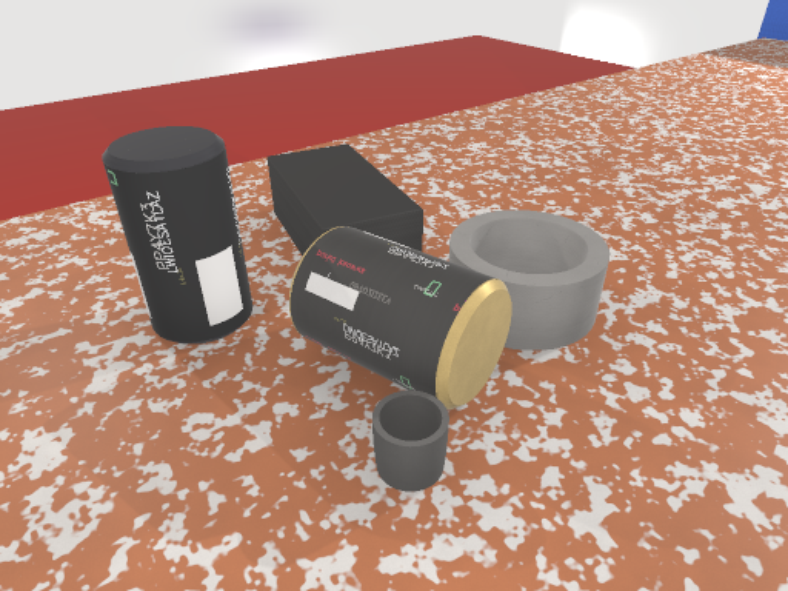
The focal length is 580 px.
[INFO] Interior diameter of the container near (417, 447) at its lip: 29 mm
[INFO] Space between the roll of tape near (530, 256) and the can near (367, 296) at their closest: 12 mm
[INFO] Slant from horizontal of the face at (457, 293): 15°
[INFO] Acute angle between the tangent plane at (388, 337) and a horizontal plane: 71°
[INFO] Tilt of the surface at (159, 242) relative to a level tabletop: 90°
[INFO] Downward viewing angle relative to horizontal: 34°
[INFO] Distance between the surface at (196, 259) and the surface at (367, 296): 107 mm
